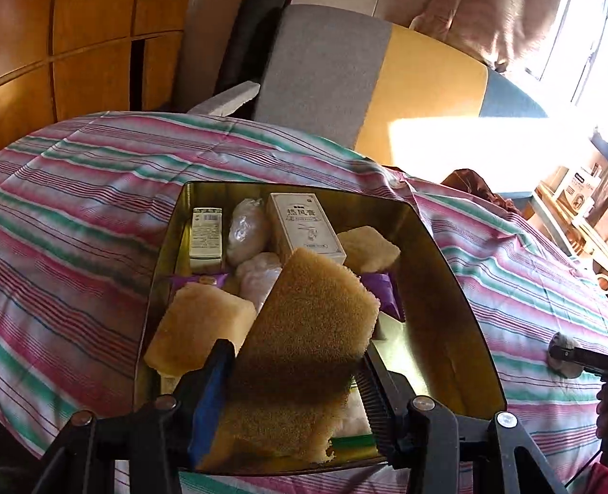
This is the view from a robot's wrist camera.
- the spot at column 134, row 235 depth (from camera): 290 mm
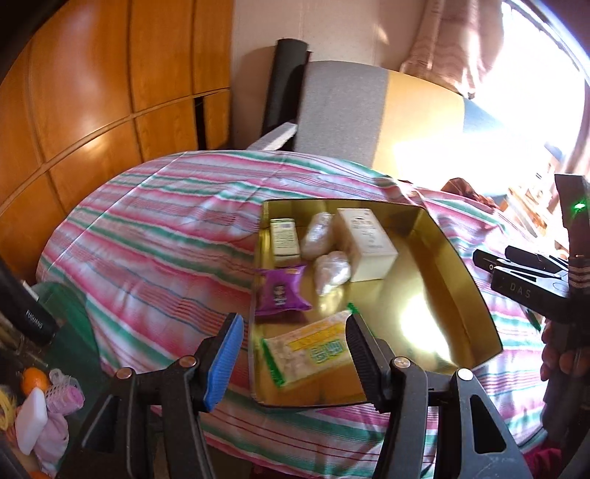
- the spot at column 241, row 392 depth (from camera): 187 mm
